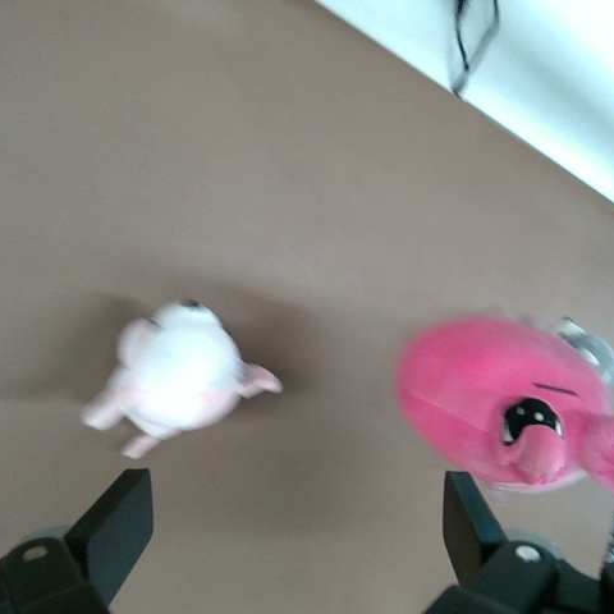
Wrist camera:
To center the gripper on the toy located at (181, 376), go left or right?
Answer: Left, that's it.
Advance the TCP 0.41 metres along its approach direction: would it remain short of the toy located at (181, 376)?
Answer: No
